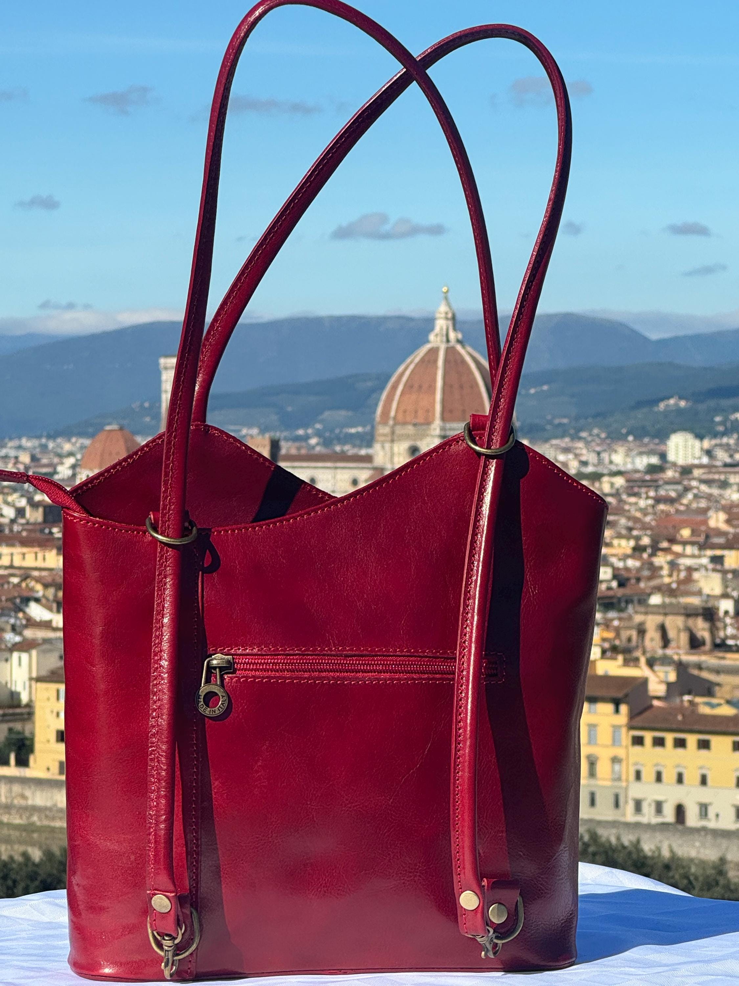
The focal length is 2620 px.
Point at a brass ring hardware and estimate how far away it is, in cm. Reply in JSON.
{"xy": [171, 945], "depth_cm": 138.9}
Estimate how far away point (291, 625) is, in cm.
140.7
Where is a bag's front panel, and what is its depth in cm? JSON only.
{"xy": [341, 731], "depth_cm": 141.1}
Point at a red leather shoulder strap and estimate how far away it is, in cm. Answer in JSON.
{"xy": [486, 539], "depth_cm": 140.0}
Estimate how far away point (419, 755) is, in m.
1.417
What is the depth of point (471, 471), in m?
1.416
